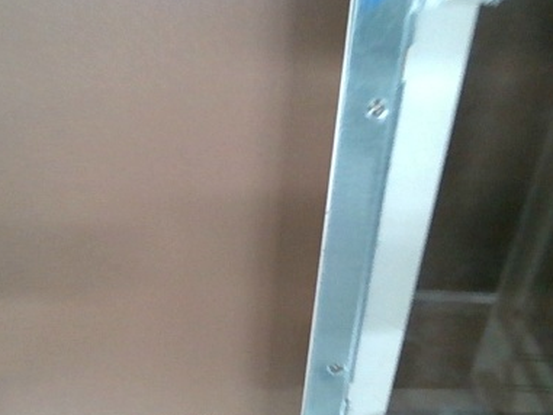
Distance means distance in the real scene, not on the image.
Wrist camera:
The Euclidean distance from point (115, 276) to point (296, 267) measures 0.088 meters.
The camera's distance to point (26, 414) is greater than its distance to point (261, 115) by 0.070 meters.
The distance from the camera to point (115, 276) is 0.266 meters.
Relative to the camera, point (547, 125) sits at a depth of 0.243 meters.
